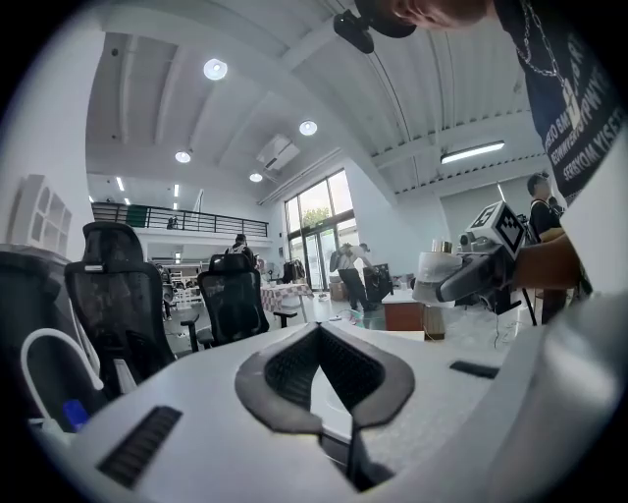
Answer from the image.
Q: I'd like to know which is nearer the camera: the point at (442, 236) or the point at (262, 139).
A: point at (442, 236)
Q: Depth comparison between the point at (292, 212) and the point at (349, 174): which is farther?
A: point at (292, 212)
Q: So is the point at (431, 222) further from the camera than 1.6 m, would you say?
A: yes
